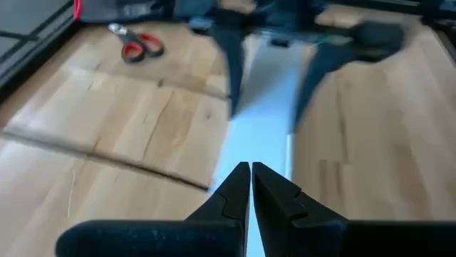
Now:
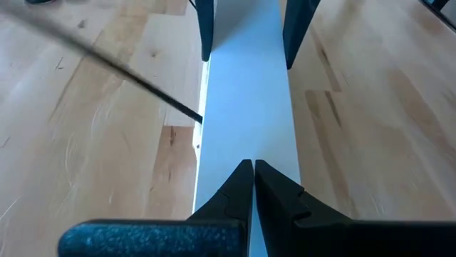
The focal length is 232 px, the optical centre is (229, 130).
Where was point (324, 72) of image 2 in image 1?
[339, 144]
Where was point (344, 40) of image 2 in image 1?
[365, 112]
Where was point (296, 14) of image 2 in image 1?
moved
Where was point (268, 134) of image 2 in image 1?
hidden
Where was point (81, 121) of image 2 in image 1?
[158, 167]
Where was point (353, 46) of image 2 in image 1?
[372, 118]
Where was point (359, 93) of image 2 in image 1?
[364, 167]
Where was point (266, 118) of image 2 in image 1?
hidden
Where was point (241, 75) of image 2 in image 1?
hidden
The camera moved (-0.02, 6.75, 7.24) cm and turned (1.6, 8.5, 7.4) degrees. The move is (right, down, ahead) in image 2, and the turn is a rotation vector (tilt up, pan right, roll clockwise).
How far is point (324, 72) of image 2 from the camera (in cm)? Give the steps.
In image 1: (339, 144)
Lens distortion: small
Without the rotation = (339, 144) rotated by (-1.6, -8.5, -7.4) degrees = (301, 138)
Shift in y = 138 − 72 = 66 px
Pixels from centre = 138 − 130 = 8 px
Depth = (focal length × move down − pixels from centre × move ahead) ÷ shift = (232 × 6.75 − 8 × 7.24) ÷ 66 = (1566 − 57.92) ÷ 66 = 1508.08 ÷ 66 = 22.8 cm
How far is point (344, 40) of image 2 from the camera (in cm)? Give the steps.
In image 1: (365, 112)
Lens distortion: small
Without the rotation = (365, 112) rotated by (-1.6, -8.5, -7.4) degrees = (319, 106)
Shift in y = 106 − 40 = 66 px
Pixels from centre = 106 − 130 = -24 px
Depth = (focal length × move down − pixels from centre × move ahead) ÷ shift = (232 × 6.75 − (-24) × 7.24) ÷ 66 = (1566 − (-173.76)) ÷ 66 = 1739.76 ÷ 66 = 26.4 cm
